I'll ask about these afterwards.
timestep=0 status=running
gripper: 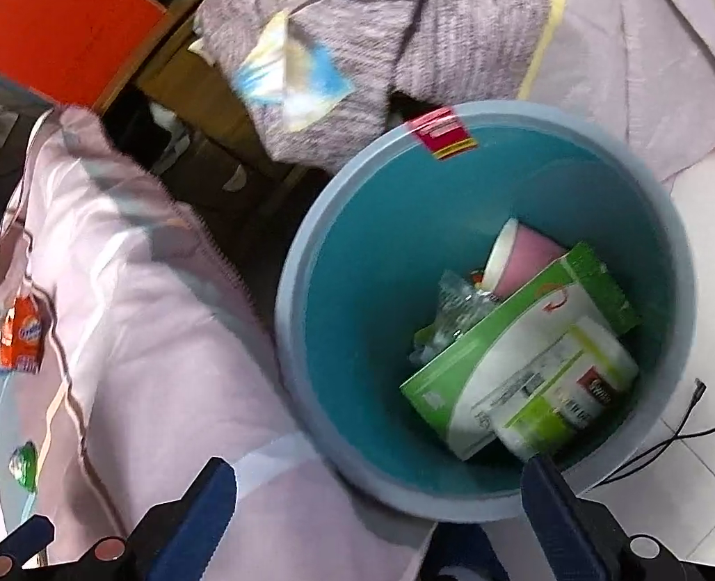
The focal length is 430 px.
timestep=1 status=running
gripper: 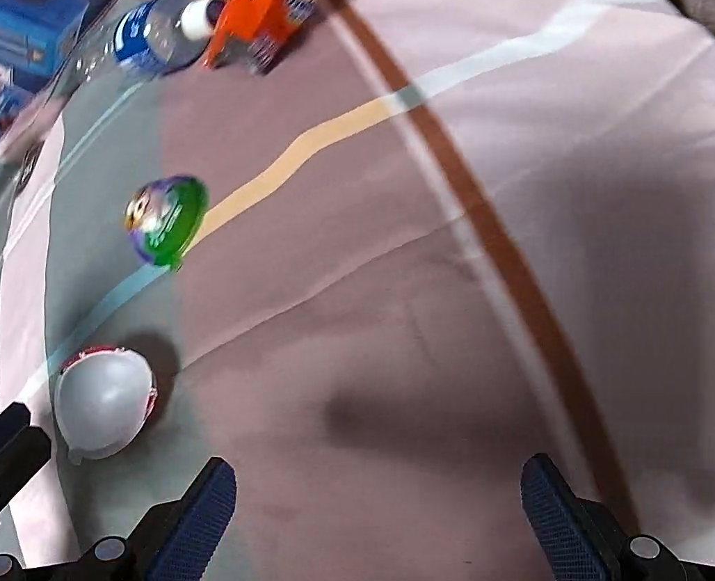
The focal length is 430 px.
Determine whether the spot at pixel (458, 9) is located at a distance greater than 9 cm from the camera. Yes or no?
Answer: yes
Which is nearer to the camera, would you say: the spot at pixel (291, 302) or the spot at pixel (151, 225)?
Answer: the spot at pixel (291, 302)
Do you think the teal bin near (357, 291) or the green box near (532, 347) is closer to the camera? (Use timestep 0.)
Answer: the green box
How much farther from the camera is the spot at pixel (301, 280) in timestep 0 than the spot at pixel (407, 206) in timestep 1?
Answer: 11.2 cm
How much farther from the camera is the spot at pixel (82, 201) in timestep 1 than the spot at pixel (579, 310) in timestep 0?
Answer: 3.9 cm
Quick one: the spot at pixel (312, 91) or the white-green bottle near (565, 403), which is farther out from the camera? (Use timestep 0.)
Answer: the spot at pixel (312, 91)
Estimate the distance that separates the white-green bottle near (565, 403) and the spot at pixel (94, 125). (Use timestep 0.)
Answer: ~56.8 cm
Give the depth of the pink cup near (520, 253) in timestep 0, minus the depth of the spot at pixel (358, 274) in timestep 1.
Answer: 14.0 cm
